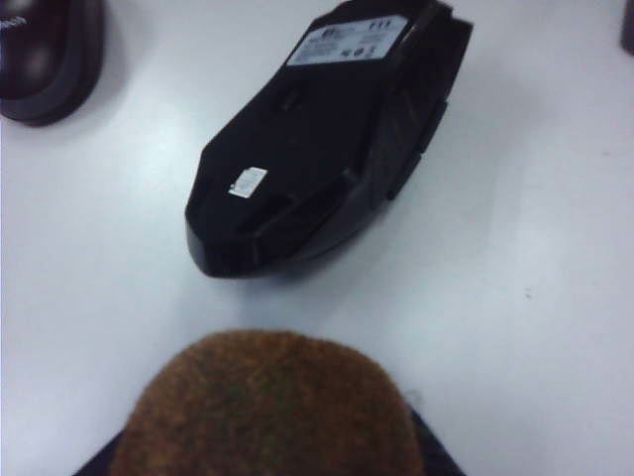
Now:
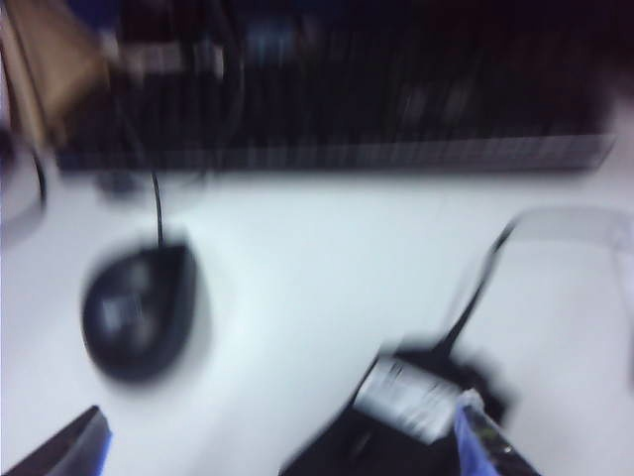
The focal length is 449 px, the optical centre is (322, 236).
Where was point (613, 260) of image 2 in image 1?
out of view
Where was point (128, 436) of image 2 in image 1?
[37, 173]
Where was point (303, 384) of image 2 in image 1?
[236, 99]
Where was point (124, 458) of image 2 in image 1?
[35, 193]
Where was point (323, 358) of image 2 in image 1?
[258, 72]
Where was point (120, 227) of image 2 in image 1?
out of view
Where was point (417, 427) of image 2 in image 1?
[355, 62]
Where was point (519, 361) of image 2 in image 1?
[489, 41]
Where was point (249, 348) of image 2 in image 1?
[170, 75]
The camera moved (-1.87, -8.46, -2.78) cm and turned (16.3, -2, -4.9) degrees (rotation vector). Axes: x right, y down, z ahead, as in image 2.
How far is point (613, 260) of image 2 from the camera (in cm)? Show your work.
Match in image 1: out of view, so can't triangulate
Depth by eye ≈ 27.2 cm
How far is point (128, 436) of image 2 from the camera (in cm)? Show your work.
Match in image 1: (37, 173)
Lens distortion: small
Without the rotation = (37, 173) rotated by (-16.3, 2, 4.9) degrees = (61, 278)
Shift in y = 278 - 436 = -158 px
Pixels from centre = 278 - 236 = 42 px
Depth = (focal length · move down - pixels from centre · move ahead) / shift = (449 · (-8.46) - 42 · (-2.78)) / (-158) = (-3798.54 - (-116.76)) / (-158) = -3681.78 / (-158) = 23.3 cm
